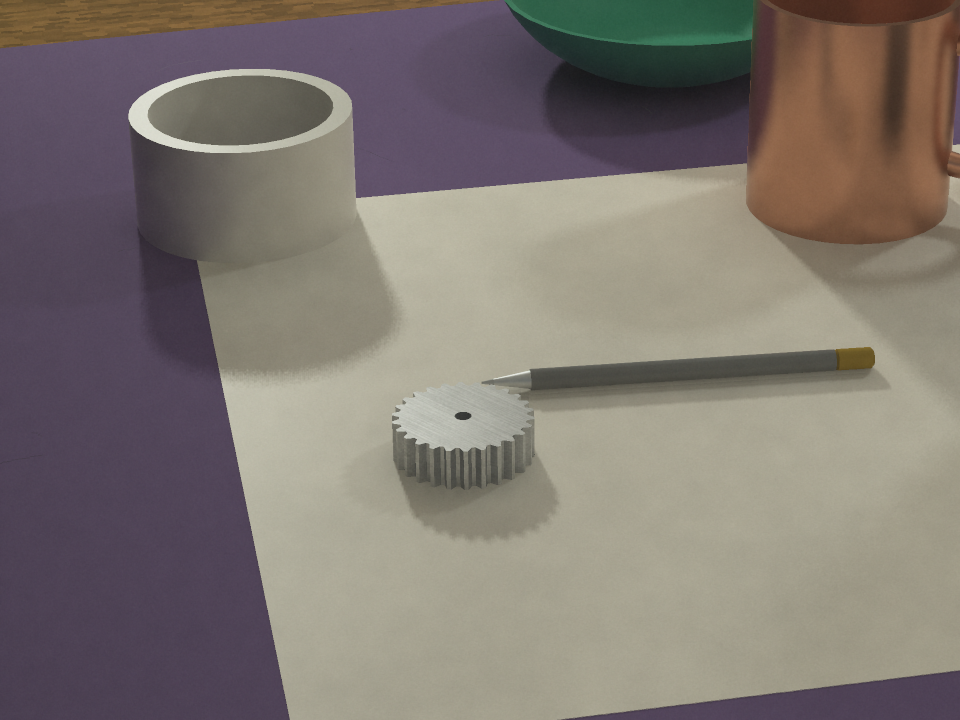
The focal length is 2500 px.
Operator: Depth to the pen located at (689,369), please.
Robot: 90.9 centimetres
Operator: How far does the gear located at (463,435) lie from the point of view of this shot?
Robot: 85.0 centimetres
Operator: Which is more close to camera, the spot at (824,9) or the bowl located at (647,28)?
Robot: the spot at (824,9)
